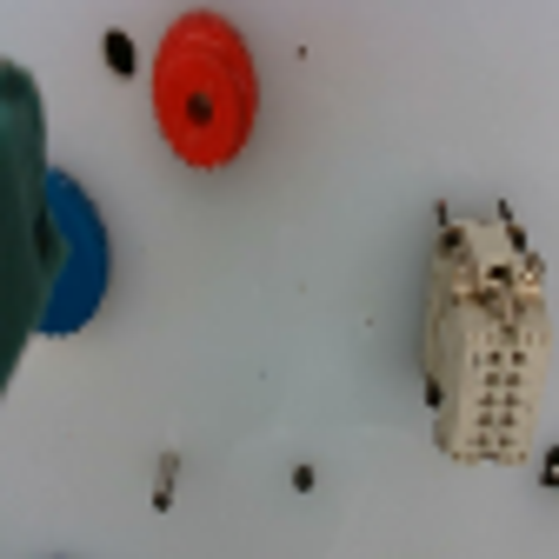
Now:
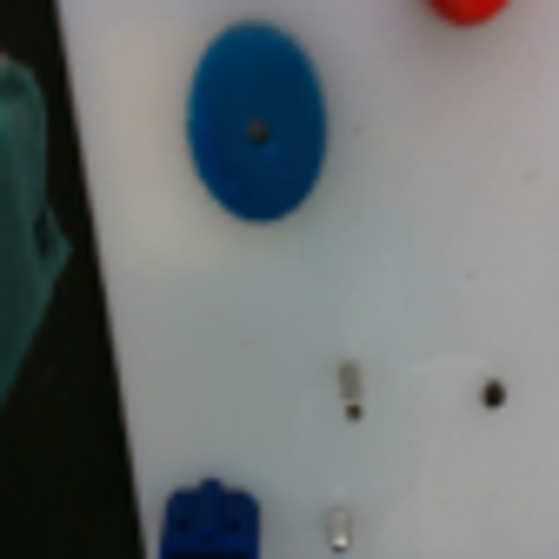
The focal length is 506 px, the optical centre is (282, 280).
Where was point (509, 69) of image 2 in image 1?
out of view
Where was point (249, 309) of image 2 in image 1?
[313, 186]
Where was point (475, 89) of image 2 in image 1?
out of view
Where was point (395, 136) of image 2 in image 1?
out of view
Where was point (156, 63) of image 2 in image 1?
out of view
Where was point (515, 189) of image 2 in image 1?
out of view
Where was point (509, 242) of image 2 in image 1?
out of view
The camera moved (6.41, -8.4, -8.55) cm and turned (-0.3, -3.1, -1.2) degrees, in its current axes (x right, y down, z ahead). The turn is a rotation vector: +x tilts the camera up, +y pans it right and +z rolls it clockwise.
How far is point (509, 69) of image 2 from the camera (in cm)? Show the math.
In image 1: out of view, so can't triangulate
Estimated depth ≈ 32.2 cm
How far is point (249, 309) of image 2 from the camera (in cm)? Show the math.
In image 1: (313, 186)
Lens distortion: small
Corrected for the turn = (313, 186) rotated by (0.3, 3.1, 1.2) degrees = (343, 184)
Parallax in y = 184 - 309 = -125 px
Pixels from centre = 184 - 280 = -96 px
Depth = (focal length * move down - pixels from centre * move ahead) / parallax = (506 * (-8.4) - (-96) * (-8.55)) / (-125) = (-4250.4 - 820.8) / (-125) = -5071.2 / (-125) = 40.6 cm
